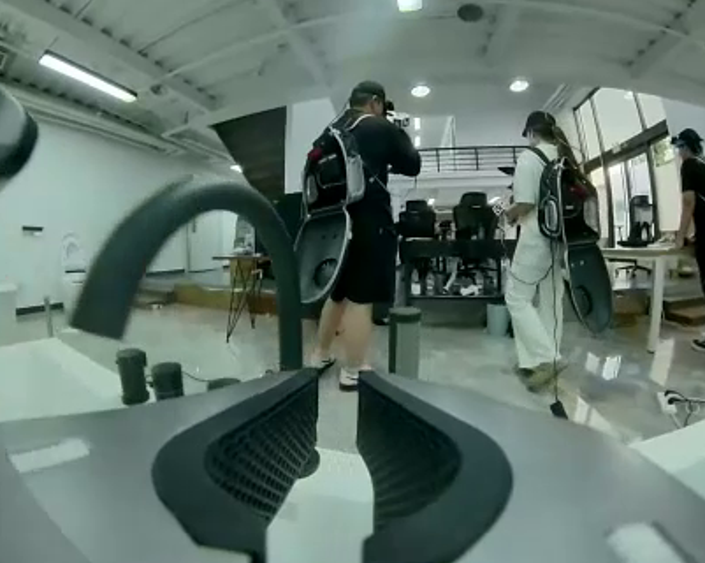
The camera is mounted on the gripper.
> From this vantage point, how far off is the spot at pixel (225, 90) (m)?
2.849 m
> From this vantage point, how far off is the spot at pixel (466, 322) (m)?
2.659 m
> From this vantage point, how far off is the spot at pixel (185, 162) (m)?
4.571 m
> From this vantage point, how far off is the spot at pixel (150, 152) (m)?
3.774 m
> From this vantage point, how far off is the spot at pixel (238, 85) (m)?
2.759 m
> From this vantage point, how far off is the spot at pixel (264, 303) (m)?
3.080 m
